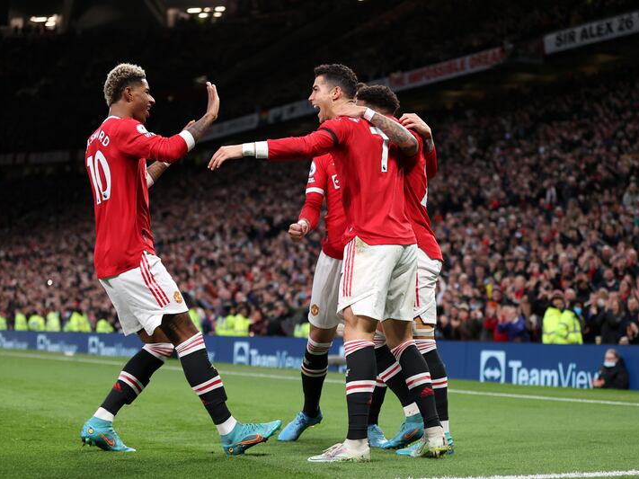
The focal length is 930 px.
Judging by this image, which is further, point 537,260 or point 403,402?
point 537,260

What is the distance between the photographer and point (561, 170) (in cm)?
2263

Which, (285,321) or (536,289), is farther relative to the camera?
(285,321)

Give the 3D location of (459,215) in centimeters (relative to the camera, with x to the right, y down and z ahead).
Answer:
(356, -62, 2357)

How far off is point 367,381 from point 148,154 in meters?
1.98

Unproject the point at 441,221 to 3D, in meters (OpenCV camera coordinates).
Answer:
(3.15, -0.46, 23.93)

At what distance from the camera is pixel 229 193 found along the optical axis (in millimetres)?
36478

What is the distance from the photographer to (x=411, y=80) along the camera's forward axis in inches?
1160

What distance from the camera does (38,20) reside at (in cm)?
5284

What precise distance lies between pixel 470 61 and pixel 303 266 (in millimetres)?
8050

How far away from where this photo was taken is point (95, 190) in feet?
20.3

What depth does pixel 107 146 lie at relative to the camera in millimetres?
6062

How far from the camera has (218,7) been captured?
49.3 m

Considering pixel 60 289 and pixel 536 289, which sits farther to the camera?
pixel 60 289

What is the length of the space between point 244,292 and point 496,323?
1001 centimetres

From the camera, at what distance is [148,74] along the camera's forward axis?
45.1 metres

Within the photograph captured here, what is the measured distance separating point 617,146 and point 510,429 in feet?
50.0

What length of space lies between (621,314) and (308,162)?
2019cm

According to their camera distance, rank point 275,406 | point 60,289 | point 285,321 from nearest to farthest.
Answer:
point 275,406 → point 285,321 → point 60,289

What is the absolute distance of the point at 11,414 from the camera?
8.79 meters

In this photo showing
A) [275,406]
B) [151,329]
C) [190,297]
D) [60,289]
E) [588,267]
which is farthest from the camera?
[60,289]

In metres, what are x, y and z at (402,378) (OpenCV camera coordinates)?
(0.62, 1.04, 6.95)

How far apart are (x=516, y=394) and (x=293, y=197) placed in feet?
64.5
